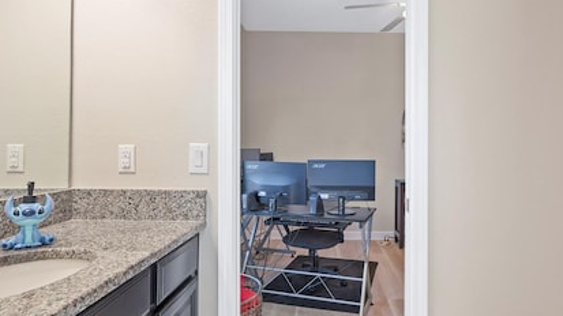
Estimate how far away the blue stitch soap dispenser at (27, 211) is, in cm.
131.5
